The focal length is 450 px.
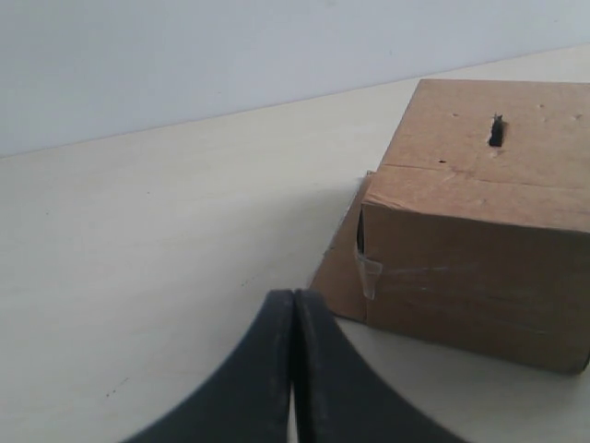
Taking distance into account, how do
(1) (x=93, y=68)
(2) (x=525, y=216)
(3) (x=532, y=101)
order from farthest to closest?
(1) (x=93, y=68) → (3) (x=532, y=101) → (2) (x=525, y=216)

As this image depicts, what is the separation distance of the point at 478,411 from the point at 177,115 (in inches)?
21.32

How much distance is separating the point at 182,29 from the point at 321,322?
1.879ft

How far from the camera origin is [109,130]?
0.661 m

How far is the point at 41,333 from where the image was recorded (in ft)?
1.224

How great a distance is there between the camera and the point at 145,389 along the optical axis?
317 mm

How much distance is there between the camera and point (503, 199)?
244 millimetres

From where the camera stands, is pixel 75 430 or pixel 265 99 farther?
pixel 265 99

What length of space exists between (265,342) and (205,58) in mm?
587

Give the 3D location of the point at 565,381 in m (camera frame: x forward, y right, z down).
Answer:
(0.278, 0.165, 0.110)

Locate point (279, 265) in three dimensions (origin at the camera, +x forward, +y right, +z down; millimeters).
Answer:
(395, -12, 56)

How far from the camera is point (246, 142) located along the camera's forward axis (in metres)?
0.593

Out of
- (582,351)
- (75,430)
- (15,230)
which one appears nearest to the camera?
(582,351)

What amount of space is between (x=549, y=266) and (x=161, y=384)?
25.6cm

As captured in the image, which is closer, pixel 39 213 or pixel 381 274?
pixel 381 274

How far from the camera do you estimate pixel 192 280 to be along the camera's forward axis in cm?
39.7

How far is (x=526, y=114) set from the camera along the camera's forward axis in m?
0.317

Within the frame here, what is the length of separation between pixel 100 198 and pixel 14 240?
0.096 metres

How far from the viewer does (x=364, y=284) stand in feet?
0.973

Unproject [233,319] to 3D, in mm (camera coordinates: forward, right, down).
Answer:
(354, -46, 92)

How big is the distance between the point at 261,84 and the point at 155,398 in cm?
46.0

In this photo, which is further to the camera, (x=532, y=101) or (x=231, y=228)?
(x=231, y=228)

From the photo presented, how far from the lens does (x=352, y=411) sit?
2.61 inches
